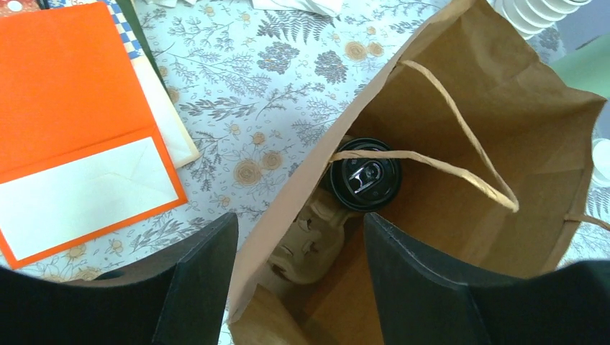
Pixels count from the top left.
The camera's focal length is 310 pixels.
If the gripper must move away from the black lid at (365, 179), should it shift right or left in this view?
left
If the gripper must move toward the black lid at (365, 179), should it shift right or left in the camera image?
right
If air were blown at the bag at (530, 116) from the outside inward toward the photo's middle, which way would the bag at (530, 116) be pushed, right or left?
left
